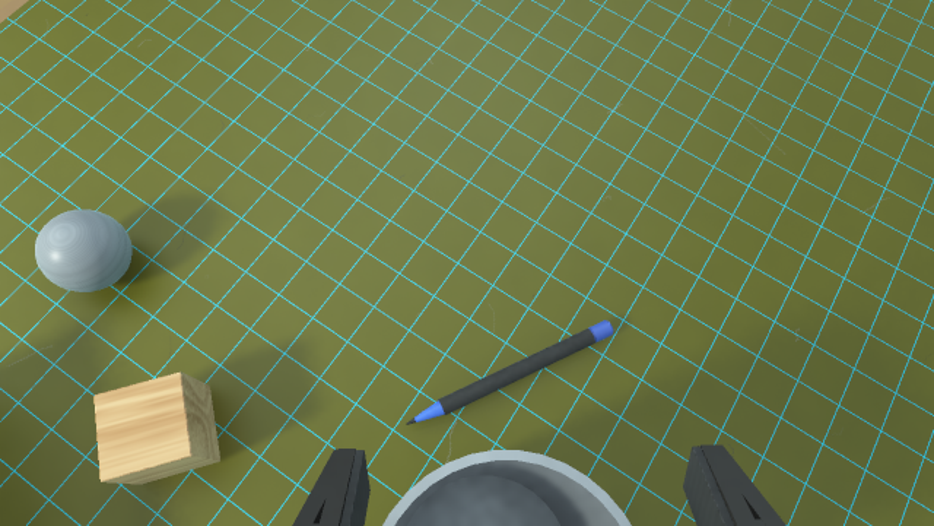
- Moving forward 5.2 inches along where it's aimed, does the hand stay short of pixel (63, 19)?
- yes
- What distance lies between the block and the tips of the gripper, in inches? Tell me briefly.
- 7.5 inches in a straight line.
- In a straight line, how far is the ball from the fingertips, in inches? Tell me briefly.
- Looks like 9.6 inches.
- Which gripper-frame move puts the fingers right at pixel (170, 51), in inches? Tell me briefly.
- Move the gripper 7.5 inches left, 1.1 inches up and 11.3 inches forward.
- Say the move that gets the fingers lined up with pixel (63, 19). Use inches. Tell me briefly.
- Move 10.1 inches left and 1.7 inches up to align with pixel (63, 19).
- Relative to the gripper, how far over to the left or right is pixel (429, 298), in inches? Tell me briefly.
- From here, 1.3 inches left.
